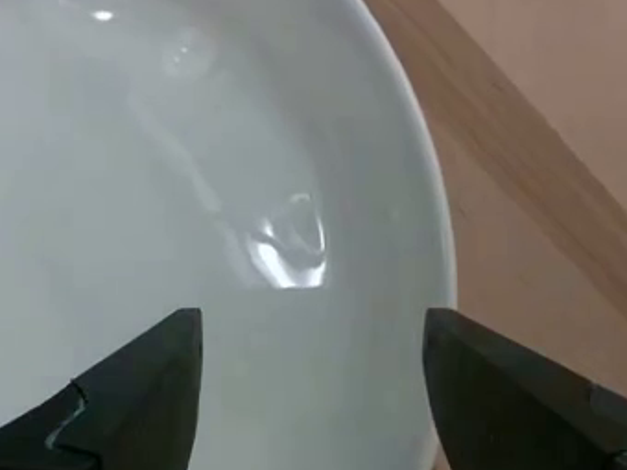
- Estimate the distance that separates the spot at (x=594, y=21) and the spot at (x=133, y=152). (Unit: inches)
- Somewhere around 4.7 in.
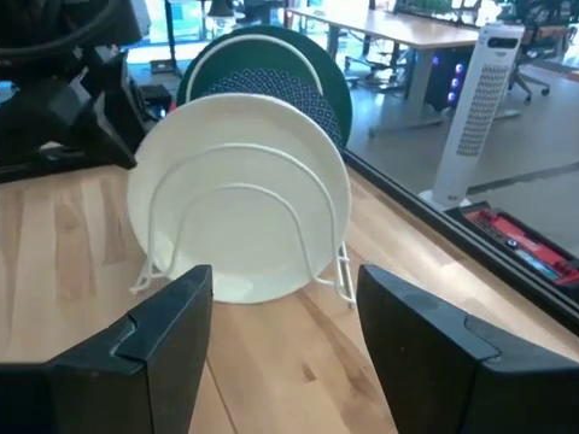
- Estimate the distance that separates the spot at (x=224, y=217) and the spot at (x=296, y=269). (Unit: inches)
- Somewhere around 3.9 in.
